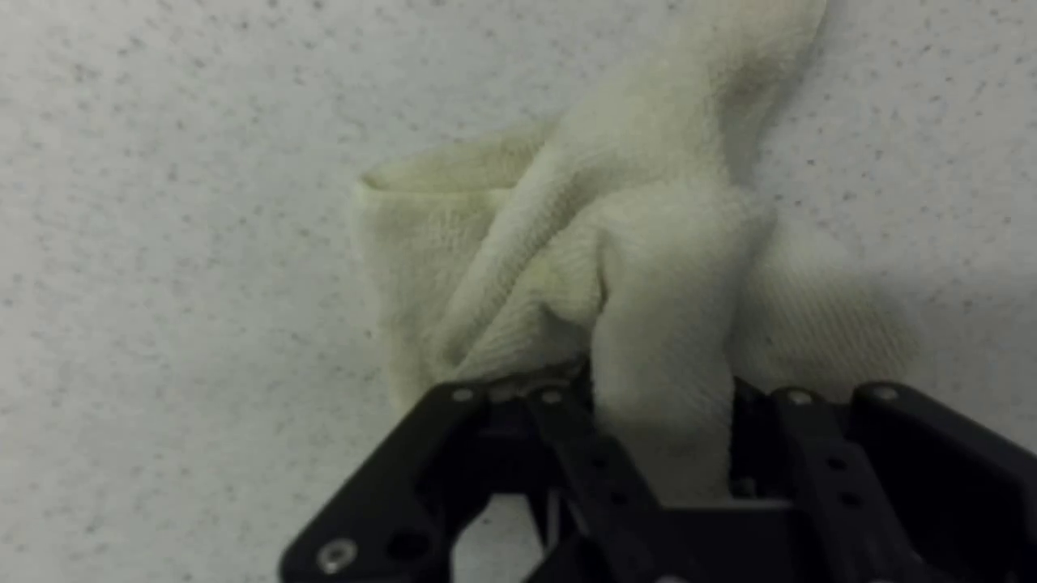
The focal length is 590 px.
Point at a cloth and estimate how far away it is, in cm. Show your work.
Pixel: (567, 237)
Endpoints: (379, 337), (798, 223)
Span in the image = sqrt((798 - 379)^2 + (337 - 223)^2) = 434 px
True span ≈ 10.8 cm
Depth = focal length * true span / span in the image = 590 * 10.8 / 434 = 14.7 cm
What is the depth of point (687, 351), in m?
0.127
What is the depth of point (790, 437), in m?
0.104
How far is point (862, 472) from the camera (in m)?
0.092
